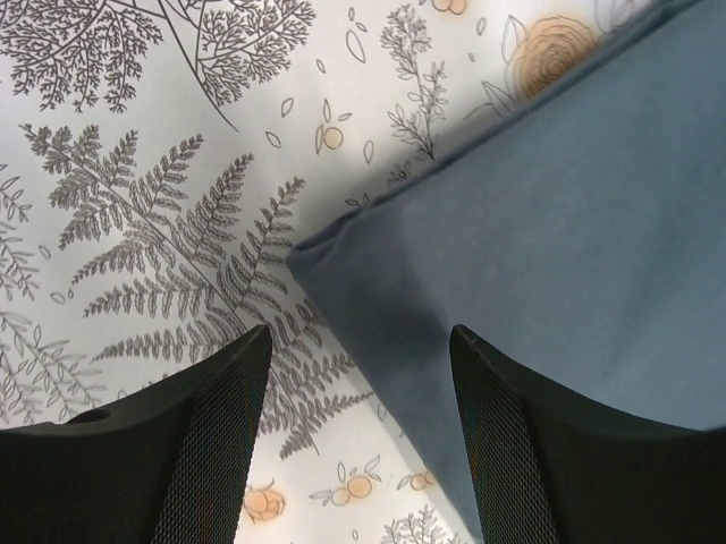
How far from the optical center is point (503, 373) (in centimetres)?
10.0

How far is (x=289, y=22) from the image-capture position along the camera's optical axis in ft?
0.488

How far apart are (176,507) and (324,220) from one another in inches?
4.45

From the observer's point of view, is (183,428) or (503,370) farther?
(503,370)

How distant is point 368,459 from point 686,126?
0.618ft

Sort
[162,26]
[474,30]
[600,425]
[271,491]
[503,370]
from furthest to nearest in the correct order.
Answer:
[271,491] → [474,30] → [162,26] → [503,370] → [600,425]

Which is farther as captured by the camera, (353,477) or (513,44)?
(353,477)

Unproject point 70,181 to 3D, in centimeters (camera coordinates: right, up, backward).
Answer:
(-9.8, 3.2, -14.8)

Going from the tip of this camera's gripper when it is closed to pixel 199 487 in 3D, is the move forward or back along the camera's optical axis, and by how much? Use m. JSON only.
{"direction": "back", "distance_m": 0.062}

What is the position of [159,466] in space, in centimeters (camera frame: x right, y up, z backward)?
(-3.3, -3.0, -7.1)

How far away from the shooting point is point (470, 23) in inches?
6.35

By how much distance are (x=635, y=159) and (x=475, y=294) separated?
7.8cm

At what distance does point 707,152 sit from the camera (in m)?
0.170

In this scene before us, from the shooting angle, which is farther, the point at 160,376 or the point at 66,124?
the point at 160,376

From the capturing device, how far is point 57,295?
0.157 meters

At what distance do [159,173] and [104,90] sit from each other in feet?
0.099

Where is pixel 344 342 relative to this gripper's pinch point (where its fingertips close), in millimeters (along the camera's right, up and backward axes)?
(-5, -4, -11)

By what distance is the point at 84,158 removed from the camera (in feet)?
0.482

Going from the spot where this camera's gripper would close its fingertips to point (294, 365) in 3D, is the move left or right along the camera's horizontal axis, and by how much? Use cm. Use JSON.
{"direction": "left", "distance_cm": 2.7}

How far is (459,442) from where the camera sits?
18.2cm

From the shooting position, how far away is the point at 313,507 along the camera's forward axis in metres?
0.205

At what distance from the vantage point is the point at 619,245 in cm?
17.1

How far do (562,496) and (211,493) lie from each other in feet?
0.228

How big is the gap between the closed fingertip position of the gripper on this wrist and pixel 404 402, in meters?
0.041

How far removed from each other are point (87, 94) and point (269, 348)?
10.1 cm

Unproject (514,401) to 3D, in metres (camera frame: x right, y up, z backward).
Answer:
(0.030, -0.024, -0.087)

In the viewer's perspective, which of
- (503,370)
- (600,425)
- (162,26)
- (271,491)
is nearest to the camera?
(600,425)
